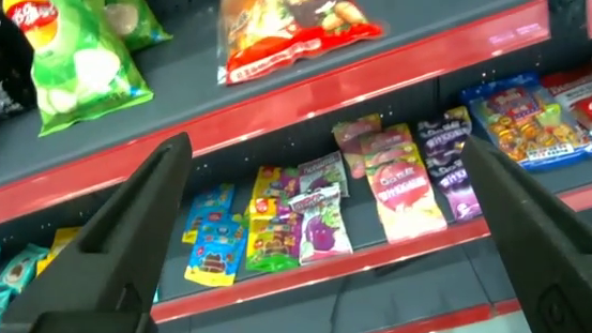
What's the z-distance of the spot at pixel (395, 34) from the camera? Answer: About 34.9 cm from the camera.
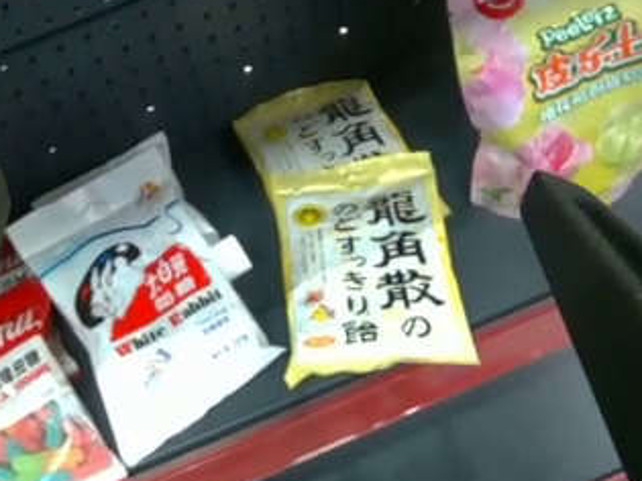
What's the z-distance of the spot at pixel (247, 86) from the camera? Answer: About 61.8 cm from the camera.
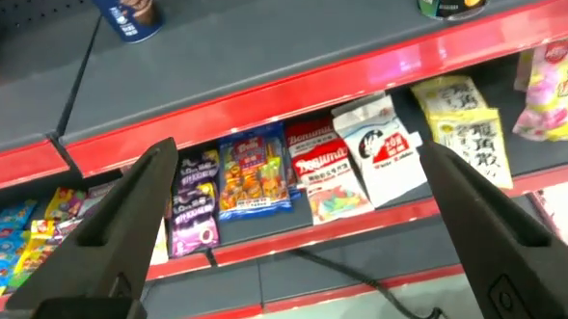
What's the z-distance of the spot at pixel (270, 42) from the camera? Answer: About 34.4 cm from the camera.
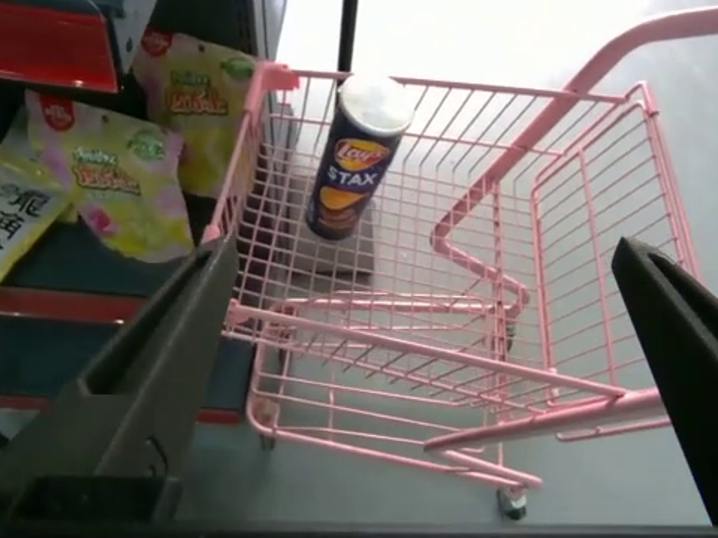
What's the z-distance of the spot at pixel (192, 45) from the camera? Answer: About 59.4 cm from the camera.
